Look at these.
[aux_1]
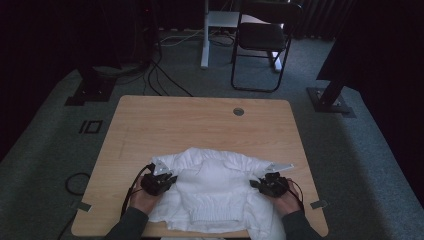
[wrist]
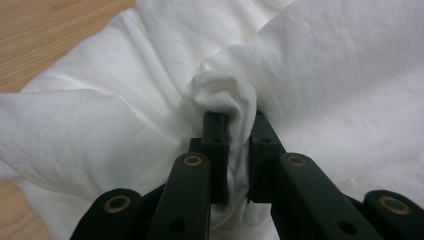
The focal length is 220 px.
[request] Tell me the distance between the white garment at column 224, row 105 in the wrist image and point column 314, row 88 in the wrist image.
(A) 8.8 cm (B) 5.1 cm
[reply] (B)
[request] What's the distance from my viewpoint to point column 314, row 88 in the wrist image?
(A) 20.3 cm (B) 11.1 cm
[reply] (B)
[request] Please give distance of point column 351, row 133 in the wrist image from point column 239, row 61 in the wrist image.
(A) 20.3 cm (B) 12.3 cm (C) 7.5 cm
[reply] (C)
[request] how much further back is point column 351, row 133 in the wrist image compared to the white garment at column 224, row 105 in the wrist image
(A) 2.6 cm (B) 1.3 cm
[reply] (A)
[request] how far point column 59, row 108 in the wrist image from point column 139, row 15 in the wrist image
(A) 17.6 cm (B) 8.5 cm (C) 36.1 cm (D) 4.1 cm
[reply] (B)
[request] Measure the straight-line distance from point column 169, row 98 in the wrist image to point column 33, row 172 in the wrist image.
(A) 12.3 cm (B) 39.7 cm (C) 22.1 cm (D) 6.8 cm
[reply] (D)
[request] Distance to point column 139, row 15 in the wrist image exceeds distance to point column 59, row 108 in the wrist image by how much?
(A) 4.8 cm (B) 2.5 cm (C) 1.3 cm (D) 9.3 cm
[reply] (A)
